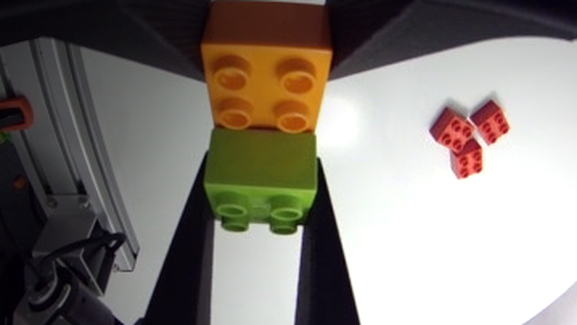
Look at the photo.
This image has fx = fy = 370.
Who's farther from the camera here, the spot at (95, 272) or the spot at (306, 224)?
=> the spot at (95, 272)
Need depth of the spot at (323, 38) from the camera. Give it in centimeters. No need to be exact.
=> 8cm
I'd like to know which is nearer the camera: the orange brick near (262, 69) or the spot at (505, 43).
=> the orange brick near (262, 69)
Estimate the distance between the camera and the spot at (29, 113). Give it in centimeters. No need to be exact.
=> 24cm
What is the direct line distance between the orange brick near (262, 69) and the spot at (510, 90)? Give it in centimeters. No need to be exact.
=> 33cm
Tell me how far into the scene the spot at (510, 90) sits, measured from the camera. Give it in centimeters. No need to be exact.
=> 32cm
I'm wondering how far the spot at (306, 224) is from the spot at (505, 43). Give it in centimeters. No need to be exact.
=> 30cm
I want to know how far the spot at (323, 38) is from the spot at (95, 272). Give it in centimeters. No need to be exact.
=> 32cm
